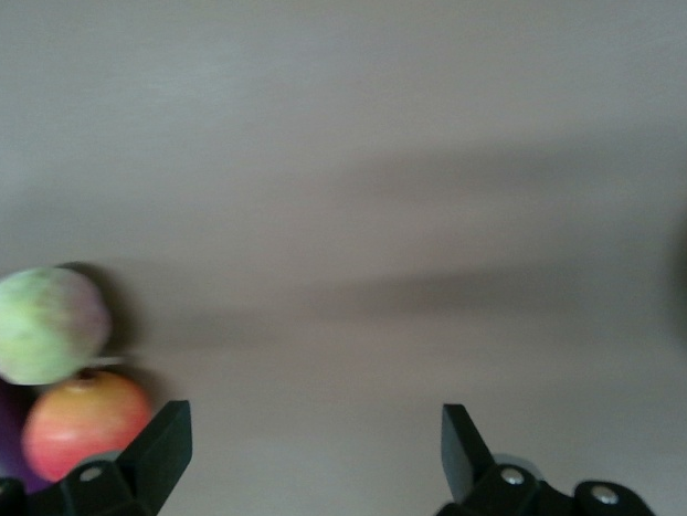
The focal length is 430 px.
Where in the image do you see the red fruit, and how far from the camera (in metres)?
[85, 422], 0.300 metres

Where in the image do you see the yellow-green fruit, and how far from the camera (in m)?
(46,323), 0.276 m

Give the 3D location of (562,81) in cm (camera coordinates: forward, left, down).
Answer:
(25.8, -13.4, -10.8)

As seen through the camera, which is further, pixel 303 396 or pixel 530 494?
pixel 303 396

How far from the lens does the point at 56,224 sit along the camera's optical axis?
12.39 inches

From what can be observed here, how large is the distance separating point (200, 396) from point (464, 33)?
1.071 feet

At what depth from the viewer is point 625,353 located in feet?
1.01

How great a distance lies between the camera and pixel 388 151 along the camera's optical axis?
0.28 meters

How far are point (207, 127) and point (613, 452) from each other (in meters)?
0.39

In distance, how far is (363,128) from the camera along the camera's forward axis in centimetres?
27.6

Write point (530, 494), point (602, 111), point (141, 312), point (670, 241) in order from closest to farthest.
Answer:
point (530, 494), point (602, 111), point (670, 241), point (141, 312)

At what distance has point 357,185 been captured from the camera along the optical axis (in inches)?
11.32

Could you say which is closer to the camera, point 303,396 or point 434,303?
point 434,303

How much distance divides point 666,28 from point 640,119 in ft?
0.17

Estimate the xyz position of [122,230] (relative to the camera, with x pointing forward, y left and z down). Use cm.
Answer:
(31.2, 16.1, -2.0)

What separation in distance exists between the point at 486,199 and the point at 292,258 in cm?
14.0

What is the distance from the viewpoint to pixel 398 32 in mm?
258

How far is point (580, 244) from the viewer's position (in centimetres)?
28.7

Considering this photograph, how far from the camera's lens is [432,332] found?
0.32 meters
